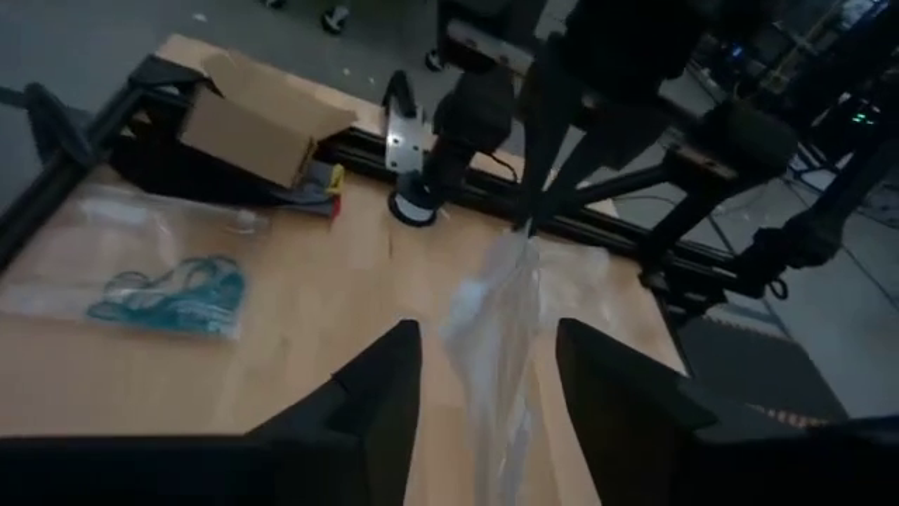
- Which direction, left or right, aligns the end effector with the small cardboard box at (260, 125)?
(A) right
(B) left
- B
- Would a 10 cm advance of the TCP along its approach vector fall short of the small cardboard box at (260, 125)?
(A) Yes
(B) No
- A
